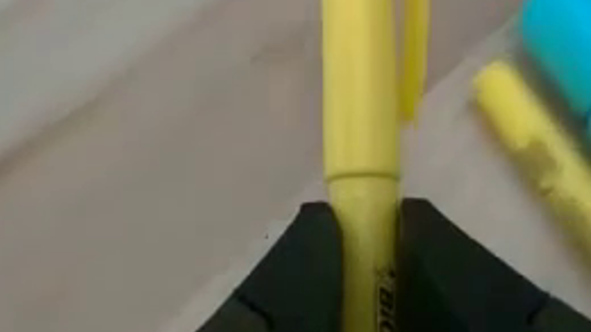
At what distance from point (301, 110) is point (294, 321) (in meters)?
0.087

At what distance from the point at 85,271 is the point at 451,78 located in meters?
0.084

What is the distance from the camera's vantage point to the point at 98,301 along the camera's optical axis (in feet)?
0.476

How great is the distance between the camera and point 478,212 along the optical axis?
144 millimetres

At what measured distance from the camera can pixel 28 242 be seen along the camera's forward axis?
0.150 metres

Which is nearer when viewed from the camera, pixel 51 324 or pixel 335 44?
pixel 335 44

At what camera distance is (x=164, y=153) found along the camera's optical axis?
0.153 meters

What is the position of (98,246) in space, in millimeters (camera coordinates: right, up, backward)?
(-40, -16, -148)

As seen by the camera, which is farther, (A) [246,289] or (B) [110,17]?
(B) [110,17]

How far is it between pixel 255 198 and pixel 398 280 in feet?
0.216

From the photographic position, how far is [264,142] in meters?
0.152

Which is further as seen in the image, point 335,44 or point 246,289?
point 335,44

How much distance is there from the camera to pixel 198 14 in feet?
0.532

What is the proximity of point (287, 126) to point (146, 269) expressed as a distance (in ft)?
0.132

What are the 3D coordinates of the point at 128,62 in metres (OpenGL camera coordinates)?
(-0.037, 0.023, -0.160)

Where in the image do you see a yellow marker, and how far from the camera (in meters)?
[362, 35], 0.110 meters

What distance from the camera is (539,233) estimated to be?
14.2cm

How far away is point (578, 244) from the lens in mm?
141
